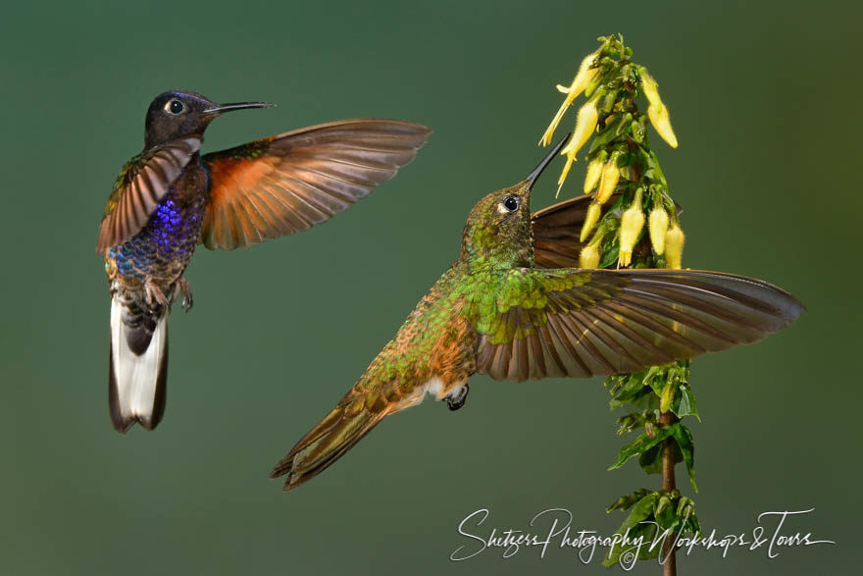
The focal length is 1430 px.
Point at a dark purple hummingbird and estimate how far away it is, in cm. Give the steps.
Location: (217, 218)
Edge pixels: (111, 315), (399, 121)
Span in pixels = sqrt((399 - 111)^2 + (315 - 121)^2) = 347 px
Physical span ≈ 9.7 cm
Depth = focal length * physical span / span in pixels = 1430 * 9.7 / 347 = 40.0 cm
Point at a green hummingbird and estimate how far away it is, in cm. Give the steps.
Location: (537, 319)
Edge pixels: (275, 468), (785, 291)
Span in pixels = sqrt((785 - 275)^2 + (468 - 291)^2) = 540 px
Physical span ≈ 12.4 cm
Depth = focal length * physical span / span in pixels = 1430 * 12.4 / 540 = 32.8 cm
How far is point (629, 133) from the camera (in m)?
0.303
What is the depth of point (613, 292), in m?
0.311
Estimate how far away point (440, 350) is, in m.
0.340
